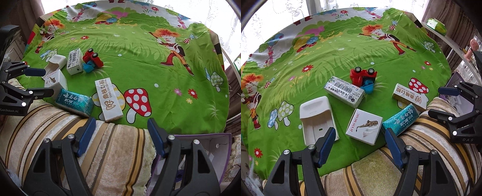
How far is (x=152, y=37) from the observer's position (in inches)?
11.84

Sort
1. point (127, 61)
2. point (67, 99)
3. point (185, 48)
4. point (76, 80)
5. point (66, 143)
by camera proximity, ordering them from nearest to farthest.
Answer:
point (66, 143)
point (67, 99)
point (76, 80)
point (127, 61)
point (185, 48)

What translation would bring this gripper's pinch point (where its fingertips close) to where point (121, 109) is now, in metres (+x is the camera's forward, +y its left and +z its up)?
(0.036, 0.001, 0.008)

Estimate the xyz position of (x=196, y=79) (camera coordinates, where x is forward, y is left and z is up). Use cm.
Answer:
(20.9, -22.2, 4.2)

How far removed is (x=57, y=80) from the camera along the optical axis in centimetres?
14.2

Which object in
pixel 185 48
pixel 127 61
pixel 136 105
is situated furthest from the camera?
pixel 185 48

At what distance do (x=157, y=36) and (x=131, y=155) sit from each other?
0.404 meters

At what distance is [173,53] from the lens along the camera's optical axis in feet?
0.842

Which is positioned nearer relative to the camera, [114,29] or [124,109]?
[124,109]

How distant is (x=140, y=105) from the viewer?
0.169 m

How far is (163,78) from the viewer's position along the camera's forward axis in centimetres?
20.1

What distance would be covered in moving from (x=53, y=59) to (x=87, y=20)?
0.367 metres

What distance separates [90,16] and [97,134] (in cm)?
58.7

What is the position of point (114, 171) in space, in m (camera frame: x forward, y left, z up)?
(0.068, 0.007, -0.078)

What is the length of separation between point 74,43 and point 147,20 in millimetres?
366

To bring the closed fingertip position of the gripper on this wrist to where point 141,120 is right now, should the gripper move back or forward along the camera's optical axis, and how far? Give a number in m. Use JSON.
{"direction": "forward", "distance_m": 0.027}

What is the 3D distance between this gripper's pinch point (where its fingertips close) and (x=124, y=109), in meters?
0.037

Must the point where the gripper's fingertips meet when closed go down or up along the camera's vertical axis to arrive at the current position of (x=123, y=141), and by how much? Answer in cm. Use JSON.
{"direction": "down", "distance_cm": 2.1}

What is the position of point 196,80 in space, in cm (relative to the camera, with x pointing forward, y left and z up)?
(20.7, -22.0, 3.8)

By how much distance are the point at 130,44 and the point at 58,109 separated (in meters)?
0.262

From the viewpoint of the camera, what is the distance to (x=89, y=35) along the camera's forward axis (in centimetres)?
30.4

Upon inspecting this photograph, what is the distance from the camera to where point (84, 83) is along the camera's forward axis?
0.622ft

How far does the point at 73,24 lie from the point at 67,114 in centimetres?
52.7

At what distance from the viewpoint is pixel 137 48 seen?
0.255 m

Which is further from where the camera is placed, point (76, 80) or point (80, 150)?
point (76, 80)

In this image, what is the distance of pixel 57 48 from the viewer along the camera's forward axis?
0.262 meters
